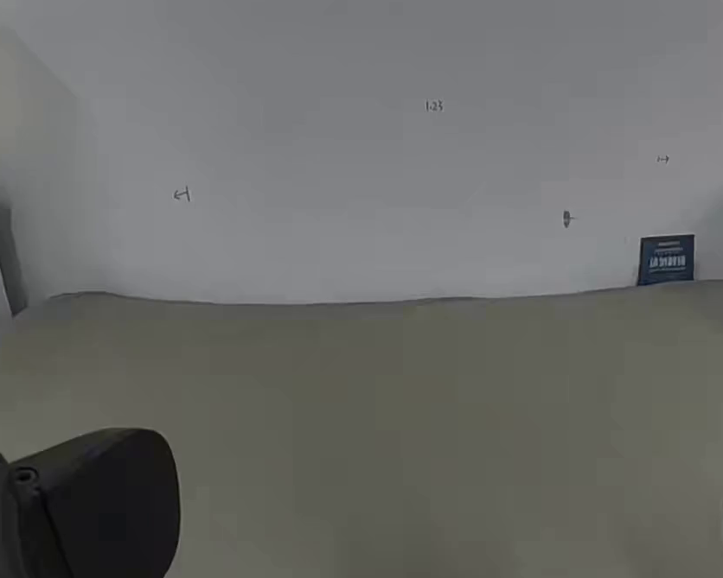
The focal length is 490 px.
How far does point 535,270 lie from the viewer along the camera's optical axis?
1.18 metres

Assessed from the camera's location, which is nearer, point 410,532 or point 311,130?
point 410,532

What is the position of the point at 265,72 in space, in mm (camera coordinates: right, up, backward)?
(-238, 492, -1059)

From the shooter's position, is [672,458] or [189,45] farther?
[189,45]

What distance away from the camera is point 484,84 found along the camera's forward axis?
102.9 cm

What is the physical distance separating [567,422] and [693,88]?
935 millimetres

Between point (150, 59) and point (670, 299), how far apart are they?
141.3 centimetres

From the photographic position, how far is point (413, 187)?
3.698 feet

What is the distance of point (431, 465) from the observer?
0.64 meters

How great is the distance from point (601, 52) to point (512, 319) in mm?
678

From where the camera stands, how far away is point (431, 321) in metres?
1.08

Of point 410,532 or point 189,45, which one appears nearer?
point 410,532

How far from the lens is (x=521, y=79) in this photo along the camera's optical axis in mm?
1016

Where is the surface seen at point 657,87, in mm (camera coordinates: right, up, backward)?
(727, 491, -988)

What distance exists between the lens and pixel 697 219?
1.10 meters

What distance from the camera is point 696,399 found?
665mm

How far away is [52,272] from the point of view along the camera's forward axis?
129.9 centimetres

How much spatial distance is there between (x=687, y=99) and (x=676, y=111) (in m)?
0.05

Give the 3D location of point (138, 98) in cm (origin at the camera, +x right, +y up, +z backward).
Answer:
(-57.8, 44.7, -110.5)

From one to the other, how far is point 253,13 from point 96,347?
2.703 ft

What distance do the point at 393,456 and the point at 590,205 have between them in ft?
2.67
